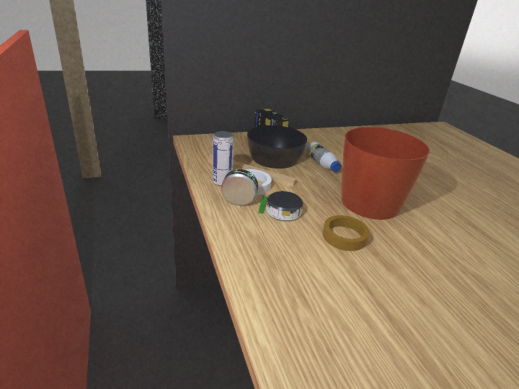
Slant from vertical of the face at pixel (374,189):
8°
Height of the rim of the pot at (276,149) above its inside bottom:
3 inches
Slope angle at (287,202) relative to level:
0°
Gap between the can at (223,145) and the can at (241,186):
2 inches
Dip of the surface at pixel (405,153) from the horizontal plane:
84°
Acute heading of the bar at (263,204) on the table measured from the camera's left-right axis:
81°
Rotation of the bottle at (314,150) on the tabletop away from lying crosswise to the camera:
66°
